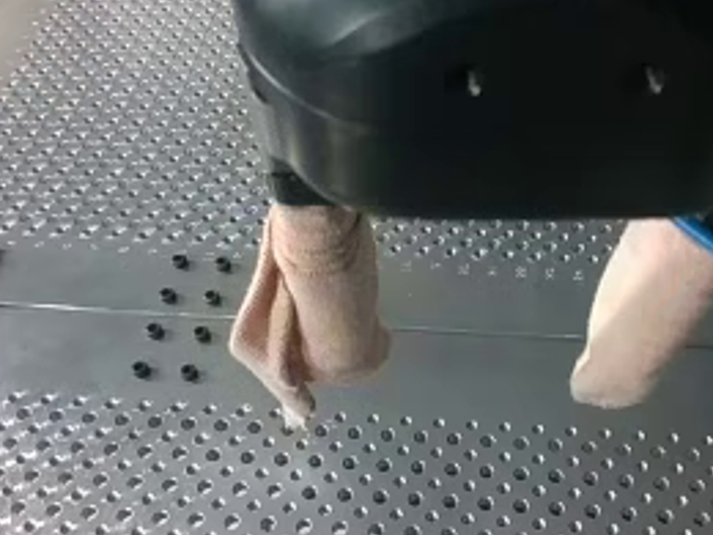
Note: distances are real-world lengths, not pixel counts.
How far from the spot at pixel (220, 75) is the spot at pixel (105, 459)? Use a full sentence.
distance from the spot at pixel (105, 459) to the spot at pixel (220, 75) is roughly 36.8 cm
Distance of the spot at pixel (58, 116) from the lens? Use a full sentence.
Along the camera's viewing axis, the spot at pixel (58, 116) is 71.2 cm out.
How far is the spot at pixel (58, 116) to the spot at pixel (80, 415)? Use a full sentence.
The straight-line distance between the spot at pixel (58, 116) and the spot at pixel (80, 415) is 29.5 cm.
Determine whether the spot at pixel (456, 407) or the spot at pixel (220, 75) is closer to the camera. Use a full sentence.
Between the spot at pixel (456, 407) and the spot at pixel (220, 75), the lens is nearest to the spot at pixel (456, 407).
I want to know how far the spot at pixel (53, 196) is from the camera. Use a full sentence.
From where the picture was taken, the spot at pixel (53, 196) is about 65.0 cm away.
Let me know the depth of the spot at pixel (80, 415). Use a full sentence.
The z-distance from the camera to the spot at pixel (80, 415) is 52.0 cm.
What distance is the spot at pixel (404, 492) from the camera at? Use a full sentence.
From the viewpoint of this photo, the spot at pixel (404, 492) is 46.8 cm away.
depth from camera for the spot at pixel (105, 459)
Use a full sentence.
The camera depth at the spot at pixel (105, 459) is 50.0 cm.
